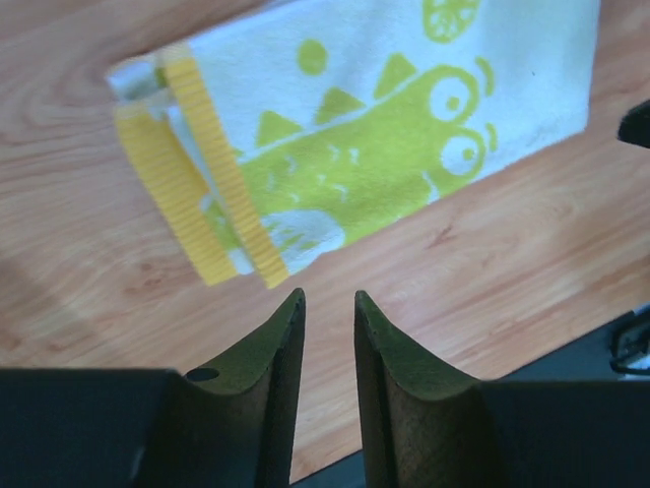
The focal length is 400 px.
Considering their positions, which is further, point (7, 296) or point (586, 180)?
point (586, 180)

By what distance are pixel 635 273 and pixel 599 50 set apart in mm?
237

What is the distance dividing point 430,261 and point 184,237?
6.79 inches

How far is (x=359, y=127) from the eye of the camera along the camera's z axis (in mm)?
208

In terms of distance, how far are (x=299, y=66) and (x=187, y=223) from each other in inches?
3.78

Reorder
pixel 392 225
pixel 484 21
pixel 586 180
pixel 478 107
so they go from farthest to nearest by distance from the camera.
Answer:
pixel 586 180 → pixel 392 225 → pixel 478 107 → pixel 484 21

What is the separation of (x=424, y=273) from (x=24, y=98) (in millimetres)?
253

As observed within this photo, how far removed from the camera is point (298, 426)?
345mm

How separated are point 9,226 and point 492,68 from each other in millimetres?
263

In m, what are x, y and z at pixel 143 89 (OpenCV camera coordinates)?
(-0.087, -0.072, 0.181)

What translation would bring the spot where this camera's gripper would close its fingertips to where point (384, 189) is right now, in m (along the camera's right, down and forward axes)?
(0.032, -0.054, 0.084)

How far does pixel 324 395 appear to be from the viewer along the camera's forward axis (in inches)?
13.15

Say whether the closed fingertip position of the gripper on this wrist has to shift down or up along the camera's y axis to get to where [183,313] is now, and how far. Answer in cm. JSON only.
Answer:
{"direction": "down", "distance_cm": 2.2}

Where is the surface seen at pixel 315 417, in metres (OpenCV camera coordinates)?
(-0.014, 0.149, 0.345)

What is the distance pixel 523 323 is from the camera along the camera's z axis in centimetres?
36.6

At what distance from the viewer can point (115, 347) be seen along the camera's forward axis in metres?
0.250

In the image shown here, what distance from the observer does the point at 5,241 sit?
19.9 centimetres

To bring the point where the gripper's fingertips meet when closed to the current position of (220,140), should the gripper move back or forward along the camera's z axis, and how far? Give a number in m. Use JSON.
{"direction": "forward", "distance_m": 0.041}

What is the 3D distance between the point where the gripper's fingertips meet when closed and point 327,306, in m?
0.137

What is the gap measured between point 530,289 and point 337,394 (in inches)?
7.51

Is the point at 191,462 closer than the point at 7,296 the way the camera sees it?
Yes

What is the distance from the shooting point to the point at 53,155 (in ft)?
0.610

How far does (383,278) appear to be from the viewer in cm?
28.6

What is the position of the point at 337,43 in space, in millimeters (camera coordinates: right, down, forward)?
(3, -97, 187)

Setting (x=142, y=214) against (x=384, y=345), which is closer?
(x=384, y=345)

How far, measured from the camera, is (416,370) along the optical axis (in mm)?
77

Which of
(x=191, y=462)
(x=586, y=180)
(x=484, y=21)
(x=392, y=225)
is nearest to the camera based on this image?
(x=191, y=462)
